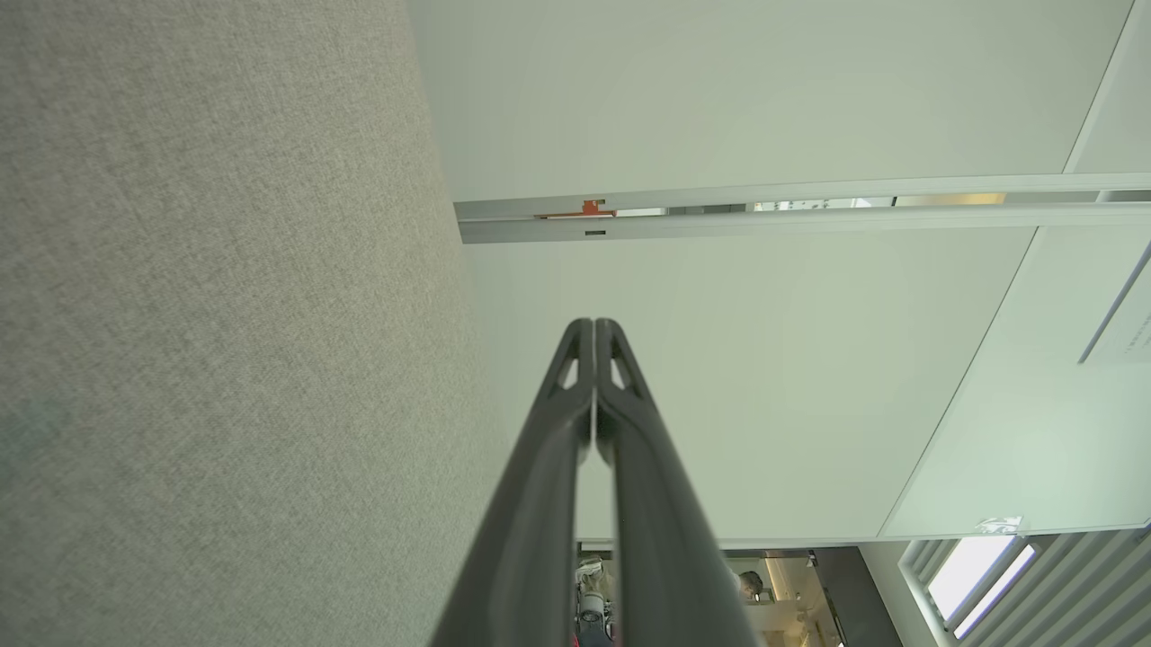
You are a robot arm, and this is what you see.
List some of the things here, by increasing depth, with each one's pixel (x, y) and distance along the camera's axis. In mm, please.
white partition panel: [527, 98], 641 mm
white partition panel: [798, 383], 884 mm

